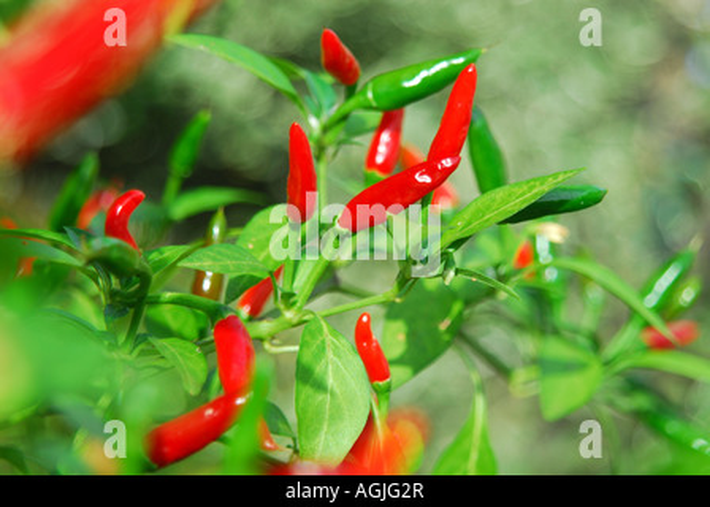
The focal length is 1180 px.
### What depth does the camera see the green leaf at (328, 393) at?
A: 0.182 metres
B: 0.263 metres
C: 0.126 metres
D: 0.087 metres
B

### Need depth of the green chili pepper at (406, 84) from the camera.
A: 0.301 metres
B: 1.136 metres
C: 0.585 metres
A

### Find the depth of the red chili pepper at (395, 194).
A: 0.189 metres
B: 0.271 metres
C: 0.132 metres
B

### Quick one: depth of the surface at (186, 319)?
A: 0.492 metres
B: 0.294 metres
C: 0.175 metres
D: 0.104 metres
B

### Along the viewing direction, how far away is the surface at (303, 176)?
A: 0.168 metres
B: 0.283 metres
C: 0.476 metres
B

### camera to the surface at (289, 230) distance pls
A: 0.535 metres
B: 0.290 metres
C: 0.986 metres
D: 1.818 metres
B

